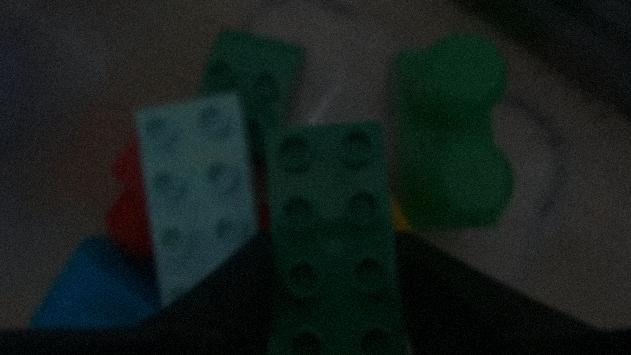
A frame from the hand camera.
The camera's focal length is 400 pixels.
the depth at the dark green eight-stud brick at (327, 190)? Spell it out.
Ten centimetres
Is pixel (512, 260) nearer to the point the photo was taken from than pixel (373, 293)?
No
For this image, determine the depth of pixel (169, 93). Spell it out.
Sixteen centimetres
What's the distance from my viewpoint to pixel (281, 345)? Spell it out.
Nine centimetres
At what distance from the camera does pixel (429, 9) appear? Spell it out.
Sixteen centimetres
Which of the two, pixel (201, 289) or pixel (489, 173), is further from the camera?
Pixel (489, 173)
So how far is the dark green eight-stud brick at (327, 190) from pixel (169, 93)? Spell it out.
Nine centimetres
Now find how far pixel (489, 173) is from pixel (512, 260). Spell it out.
Six centimetres
